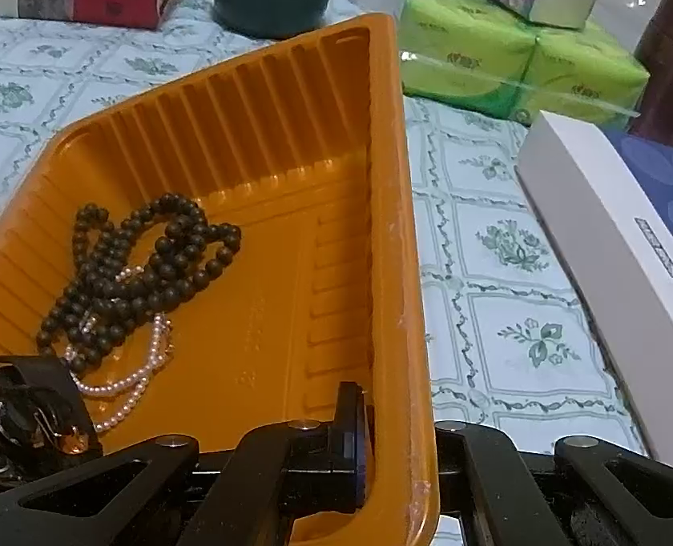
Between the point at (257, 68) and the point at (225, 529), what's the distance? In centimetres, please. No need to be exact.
26 centimetres
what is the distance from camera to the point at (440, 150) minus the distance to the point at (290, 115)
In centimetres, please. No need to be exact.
16 centimetres
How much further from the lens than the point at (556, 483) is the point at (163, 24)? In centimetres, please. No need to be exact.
46 centimetres
